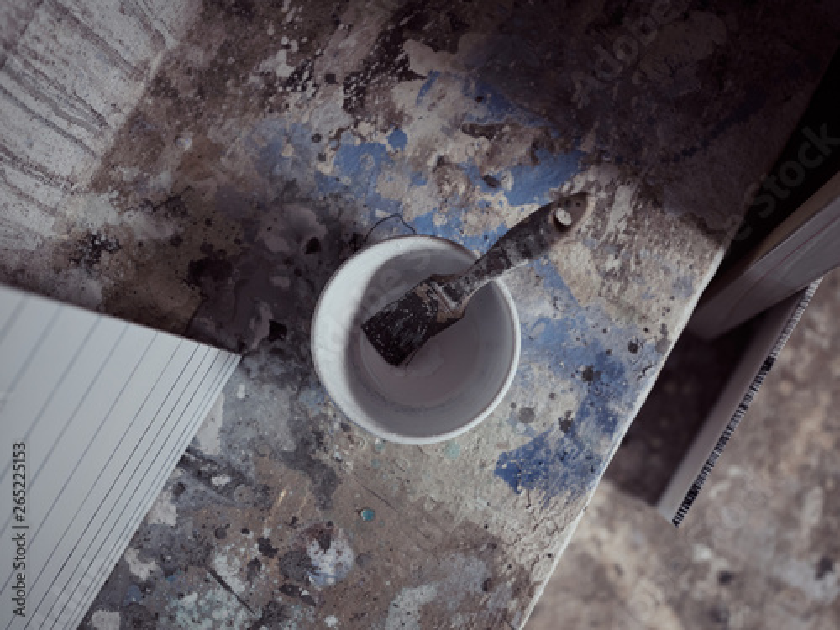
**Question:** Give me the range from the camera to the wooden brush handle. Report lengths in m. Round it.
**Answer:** 0.50 meters.

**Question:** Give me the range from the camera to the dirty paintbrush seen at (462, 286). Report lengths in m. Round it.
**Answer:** 0.52 meters.

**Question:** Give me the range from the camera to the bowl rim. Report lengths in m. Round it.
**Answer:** 0.53 meters.

